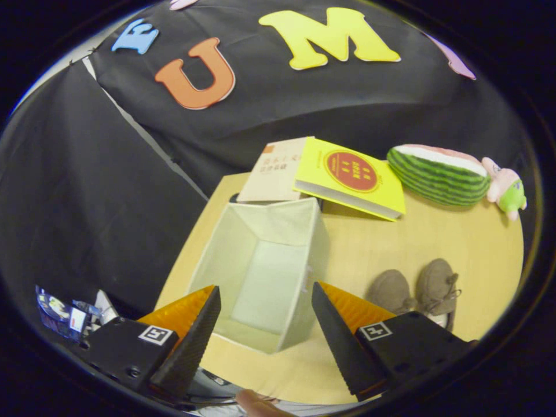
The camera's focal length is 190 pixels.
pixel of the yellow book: column 349, row 176
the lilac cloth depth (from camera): Lilac cloth not visible
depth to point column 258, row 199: 16.3 inches
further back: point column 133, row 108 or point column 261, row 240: Point column 133, row 108
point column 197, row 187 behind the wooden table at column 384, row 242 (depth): 30.5 inches
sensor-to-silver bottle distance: No silver bottle visible
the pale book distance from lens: 18.3 inches
